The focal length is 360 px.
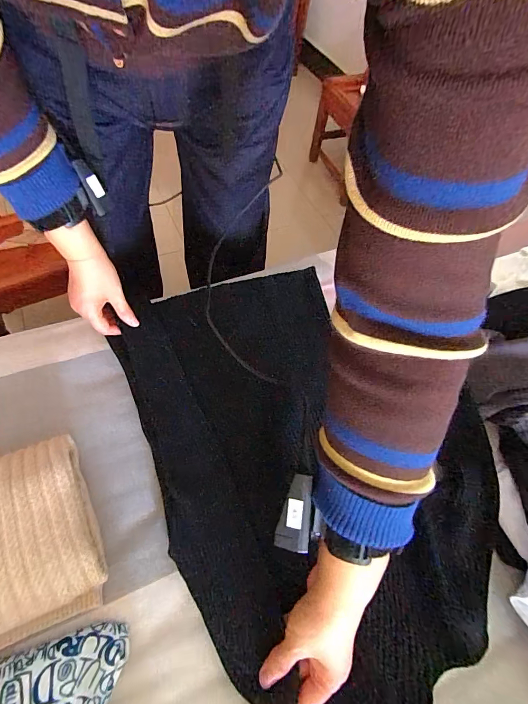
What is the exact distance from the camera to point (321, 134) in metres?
1.555

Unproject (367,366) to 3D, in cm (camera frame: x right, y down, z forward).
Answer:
(7.1, 1.2, 26.4)

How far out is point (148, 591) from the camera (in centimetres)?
35.6

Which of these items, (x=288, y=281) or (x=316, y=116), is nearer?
(x=288, y=281)

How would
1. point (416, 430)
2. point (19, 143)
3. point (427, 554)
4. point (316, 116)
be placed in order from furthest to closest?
point (316, 116)
point (427, 554)
point (19, 143)
point (416, 430)

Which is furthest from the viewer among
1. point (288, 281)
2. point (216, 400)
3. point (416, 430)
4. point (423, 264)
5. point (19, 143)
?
point (288, 281)

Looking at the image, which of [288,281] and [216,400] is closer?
[216,400]

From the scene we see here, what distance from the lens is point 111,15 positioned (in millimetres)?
241

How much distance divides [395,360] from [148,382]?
335 millimetres

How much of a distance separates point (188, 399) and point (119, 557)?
0.664 feet

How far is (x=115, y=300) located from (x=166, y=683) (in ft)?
1.433

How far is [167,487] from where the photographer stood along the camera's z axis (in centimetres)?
41.6

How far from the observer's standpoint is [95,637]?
316 millimetres

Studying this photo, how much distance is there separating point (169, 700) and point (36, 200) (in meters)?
0.532

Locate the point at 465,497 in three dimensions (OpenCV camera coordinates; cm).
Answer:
(23.7, 17.5, 45.2)

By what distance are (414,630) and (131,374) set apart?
0.429m

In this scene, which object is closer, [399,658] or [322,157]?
[399,658]

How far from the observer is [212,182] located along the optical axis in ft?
2.086

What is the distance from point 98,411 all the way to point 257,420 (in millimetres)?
208

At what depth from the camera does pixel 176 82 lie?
426mm

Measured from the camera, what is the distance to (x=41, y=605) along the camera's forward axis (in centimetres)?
29.9

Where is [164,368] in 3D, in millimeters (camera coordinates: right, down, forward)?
(-141, 25, 499)

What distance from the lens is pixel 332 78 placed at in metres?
1.473
